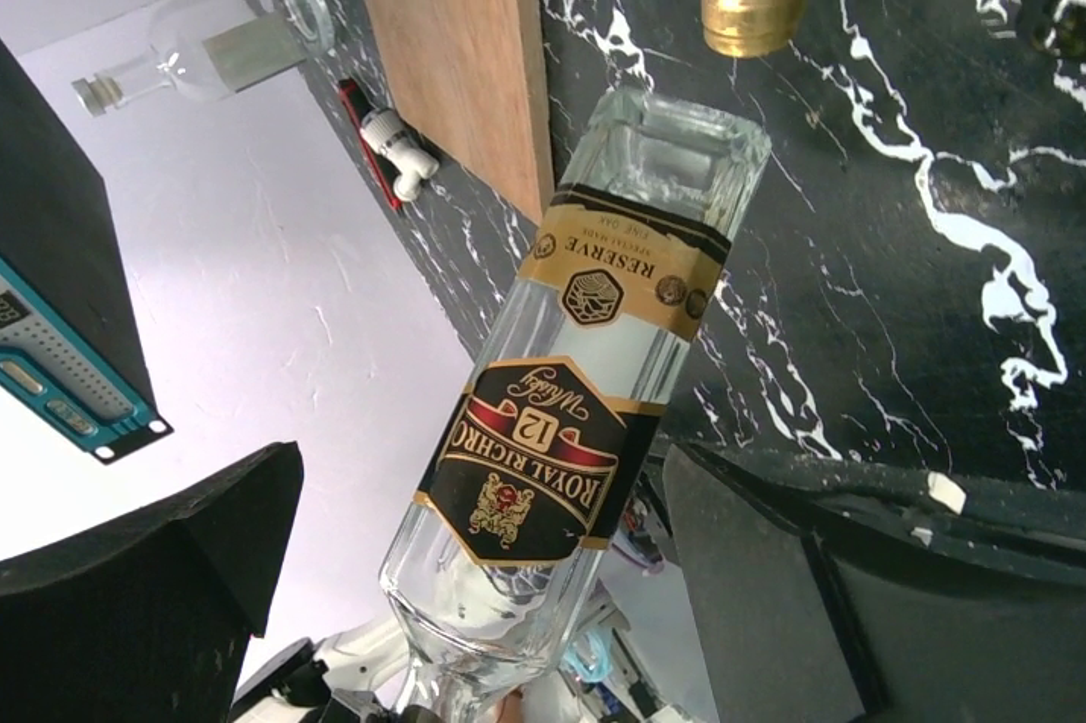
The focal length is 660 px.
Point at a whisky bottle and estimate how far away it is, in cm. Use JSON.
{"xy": [509, 524], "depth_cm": 18.9}
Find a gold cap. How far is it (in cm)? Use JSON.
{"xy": [741, 38], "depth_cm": 19.4}
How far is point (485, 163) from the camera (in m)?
0.488
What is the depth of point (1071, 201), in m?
0.187
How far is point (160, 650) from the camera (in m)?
0.085
